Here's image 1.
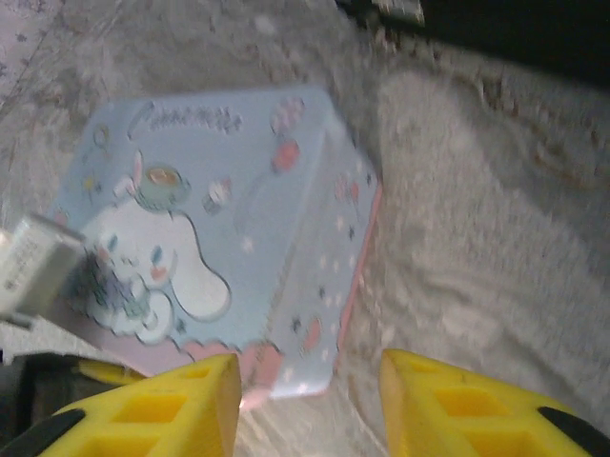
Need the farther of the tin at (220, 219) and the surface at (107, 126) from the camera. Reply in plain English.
I'd go with the surface at (107, 126).
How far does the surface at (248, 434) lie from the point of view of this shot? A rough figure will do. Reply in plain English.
Estimated at 196 millimeters.
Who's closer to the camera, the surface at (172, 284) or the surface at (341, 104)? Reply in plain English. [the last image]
The surface at (172, 284) is nearer the lens.
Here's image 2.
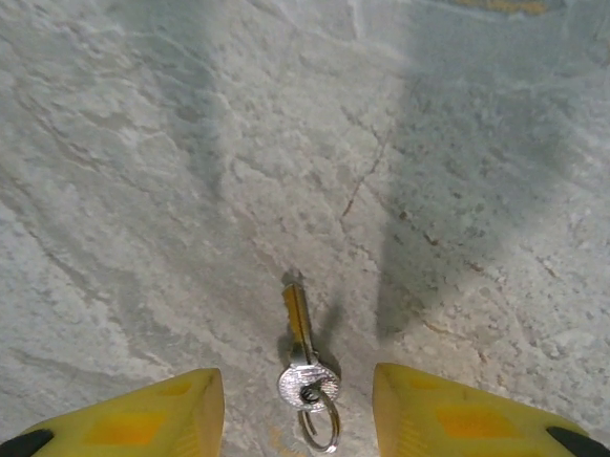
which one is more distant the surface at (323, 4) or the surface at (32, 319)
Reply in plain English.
The surface at (32, 319) is deeper.
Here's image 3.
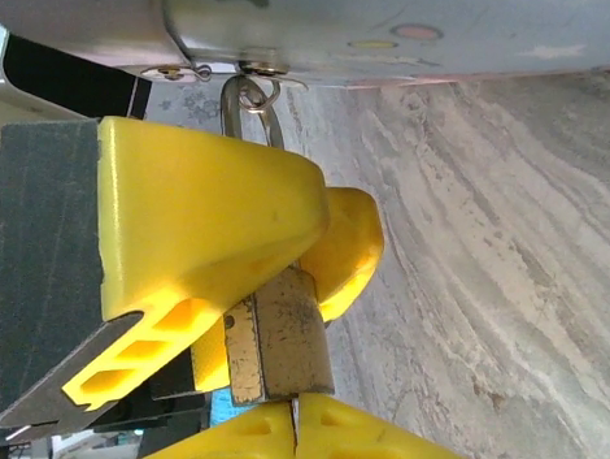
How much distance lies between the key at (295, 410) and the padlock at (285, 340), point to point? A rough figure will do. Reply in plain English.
Close to 12 millimeters.
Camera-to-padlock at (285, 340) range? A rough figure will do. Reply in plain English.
92 millimeters, roughly.
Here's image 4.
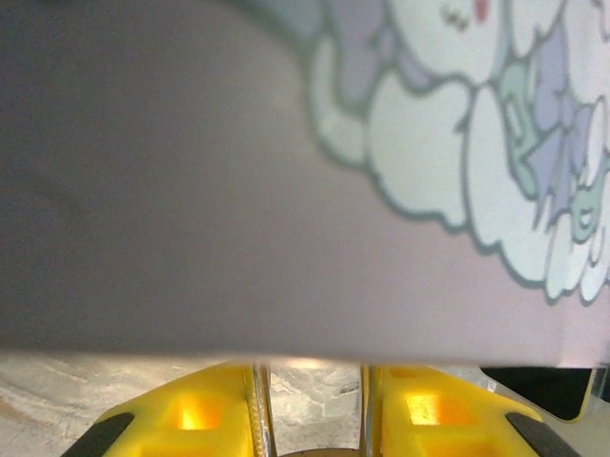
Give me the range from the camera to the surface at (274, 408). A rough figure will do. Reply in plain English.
Estimated at 138 millimeters.
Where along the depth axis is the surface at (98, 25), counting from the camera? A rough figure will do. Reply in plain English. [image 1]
The camera is 463 millimeters from the surface at (98, 25).
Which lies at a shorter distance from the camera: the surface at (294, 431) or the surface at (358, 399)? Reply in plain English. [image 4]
the surface at (294, 431)
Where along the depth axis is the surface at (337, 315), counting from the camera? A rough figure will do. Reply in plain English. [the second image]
It's roughly 97 millimeters from the lens.
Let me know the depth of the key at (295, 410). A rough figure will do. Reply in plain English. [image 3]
85 millimeters, roughly.
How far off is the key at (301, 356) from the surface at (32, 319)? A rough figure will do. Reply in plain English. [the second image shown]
It's about 83 millimeters.
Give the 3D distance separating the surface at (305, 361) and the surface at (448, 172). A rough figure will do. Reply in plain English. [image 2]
Just about 56 millimeters.
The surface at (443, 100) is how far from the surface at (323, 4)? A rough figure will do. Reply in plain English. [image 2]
Roughly 29 millimeters.
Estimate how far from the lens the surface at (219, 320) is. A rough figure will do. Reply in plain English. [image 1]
The depth is 136 millimeters.
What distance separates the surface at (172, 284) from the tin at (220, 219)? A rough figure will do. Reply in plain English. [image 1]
roughly 34 millimeters
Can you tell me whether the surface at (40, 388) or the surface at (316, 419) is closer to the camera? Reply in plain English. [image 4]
The surface at (40, 388), by the look of it.
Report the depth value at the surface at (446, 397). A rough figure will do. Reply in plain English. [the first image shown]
Somewhere near 71 millimeters.
